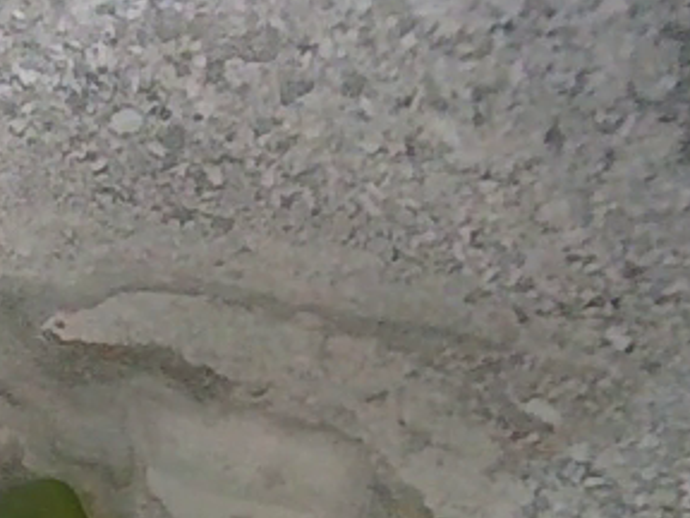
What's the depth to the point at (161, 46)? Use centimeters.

9.1

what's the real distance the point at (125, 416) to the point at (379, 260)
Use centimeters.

3.3

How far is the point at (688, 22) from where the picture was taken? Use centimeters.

8.0

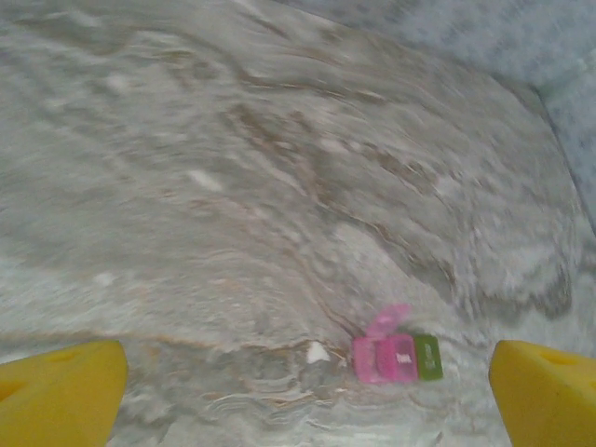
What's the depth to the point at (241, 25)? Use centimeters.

40.7

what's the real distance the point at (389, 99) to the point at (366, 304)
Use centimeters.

28.3

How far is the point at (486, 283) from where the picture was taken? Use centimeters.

45.2

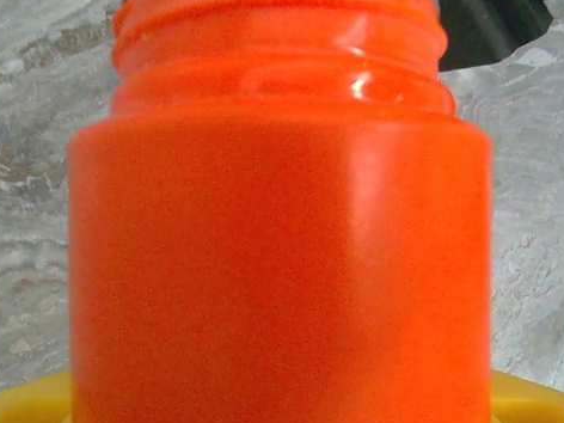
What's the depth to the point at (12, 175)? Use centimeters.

29.1

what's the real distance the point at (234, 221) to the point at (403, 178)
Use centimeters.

1.8

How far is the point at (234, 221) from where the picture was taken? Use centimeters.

4.7

